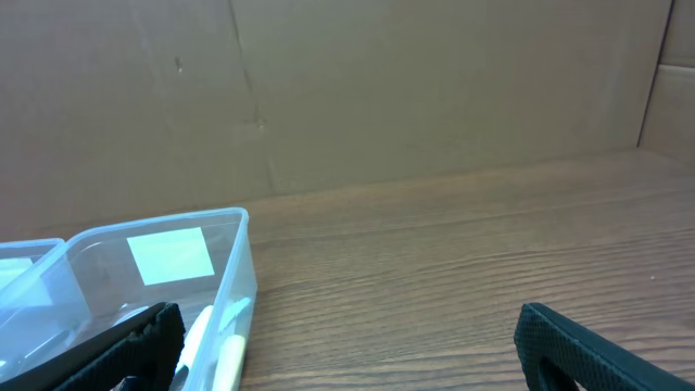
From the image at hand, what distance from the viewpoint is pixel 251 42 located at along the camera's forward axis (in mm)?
527

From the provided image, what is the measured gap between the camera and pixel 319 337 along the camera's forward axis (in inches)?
13.14

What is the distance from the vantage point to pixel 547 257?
39.4 centimetres

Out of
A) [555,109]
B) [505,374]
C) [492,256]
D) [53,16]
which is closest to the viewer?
[505,374]

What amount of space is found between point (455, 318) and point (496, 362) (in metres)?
0.054

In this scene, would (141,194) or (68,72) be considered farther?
(141,194)

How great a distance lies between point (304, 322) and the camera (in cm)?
35.4

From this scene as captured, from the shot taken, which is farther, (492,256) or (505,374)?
(492,256)

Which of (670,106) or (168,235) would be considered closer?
(168,235)

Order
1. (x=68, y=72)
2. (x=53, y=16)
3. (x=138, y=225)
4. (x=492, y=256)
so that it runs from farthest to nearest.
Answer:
1. (x=68, y=72)
2. (x=53, y=16)
3. (x=492, y=256)
4. (x=138, y=225)

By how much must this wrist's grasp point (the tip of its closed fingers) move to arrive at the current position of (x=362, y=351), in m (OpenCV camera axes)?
(0.016, 0.105, 0.218)

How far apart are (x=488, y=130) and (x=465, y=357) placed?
1.385ft

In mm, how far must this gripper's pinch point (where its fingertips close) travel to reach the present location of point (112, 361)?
53

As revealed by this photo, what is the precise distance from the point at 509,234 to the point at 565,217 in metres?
0.085

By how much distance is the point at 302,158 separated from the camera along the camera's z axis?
61.3 centimetres

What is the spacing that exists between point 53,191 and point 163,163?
211 mm

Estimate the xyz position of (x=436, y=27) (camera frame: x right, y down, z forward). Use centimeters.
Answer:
(13.8, -25.1, 52.9)

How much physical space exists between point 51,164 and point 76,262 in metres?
0.349

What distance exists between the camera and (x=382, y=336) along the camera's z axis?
0.326m

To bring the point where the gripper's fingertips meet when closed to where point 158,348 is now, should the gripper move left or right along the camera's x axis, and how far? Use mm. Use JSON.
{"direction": "left", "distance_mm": 45}

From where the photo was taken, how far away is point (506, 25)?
531 mm

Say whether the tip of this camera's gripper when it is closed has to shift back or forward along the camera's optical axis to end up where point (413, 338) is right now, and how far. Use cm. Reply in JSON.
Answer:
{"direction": "forward", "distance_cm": 22.4}

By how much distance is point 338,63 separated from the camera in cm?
54.6

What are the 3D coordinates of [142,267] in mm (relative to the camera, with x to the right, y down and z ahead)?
(-226, 82, 392)

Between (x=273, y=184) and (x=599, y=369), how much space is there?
597 mm

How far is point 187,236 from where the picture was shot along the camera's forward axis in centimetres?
38.4

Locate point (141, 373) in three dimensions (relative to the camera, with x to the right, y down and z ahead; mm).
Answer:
(-47, 42, 81)
